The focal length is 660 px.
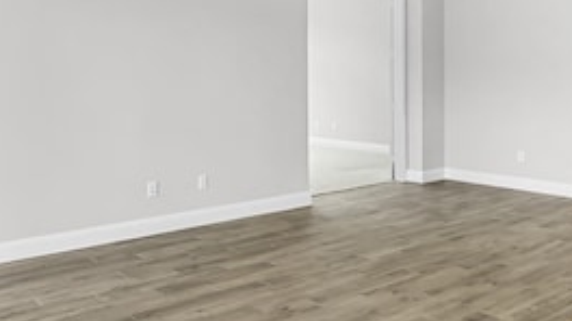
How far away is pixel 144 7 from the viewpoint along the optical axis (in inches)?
198

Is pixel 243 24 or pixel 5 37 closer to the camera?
pixel 5 37

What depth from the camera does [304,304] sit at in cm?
370

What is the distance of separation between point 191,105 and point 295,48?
1.28 meters

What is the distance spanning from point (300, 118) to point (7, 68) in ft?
8.99

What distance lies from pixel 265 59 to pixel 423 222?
6.52ft

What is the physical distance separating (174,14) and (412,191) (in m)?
3.26

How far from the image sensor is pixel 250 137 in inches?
231

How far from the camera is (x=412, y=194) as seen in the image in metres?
6.92

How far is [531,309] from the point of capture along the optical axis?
11.8 feet

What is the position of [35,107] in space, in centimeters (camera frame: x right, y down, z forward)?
(-173, -38, 453)

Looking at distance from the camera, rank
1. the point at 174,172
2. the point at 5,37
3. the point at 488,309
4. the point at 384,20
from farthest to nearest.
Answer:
1. the point at 384,20
2. the point at 174,172
3. the point at 5,37
4. the point at 488,309

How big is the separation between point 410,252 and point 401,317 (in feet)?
4.19

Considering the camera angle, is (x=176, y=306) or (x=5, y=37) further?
(x=5, y=37)

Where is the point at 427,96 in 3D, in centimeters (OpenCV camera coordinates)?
(164, -75, 752)

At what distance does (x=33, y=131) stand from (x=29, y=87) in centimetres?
30

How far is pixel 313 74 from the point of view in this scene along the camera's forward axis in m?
11.4

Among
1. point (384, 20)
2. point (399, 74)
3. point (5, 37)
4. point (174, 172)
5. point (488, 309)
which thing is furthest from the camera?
point (384, 20)

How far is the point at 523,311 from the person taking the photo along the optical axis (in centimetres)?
357

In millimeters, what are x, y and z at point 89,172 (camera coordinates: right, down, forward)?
(-1442, 74, 4863)

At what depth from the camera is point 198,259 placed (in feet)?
15.1

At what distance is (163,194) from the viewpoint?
5.31 meters
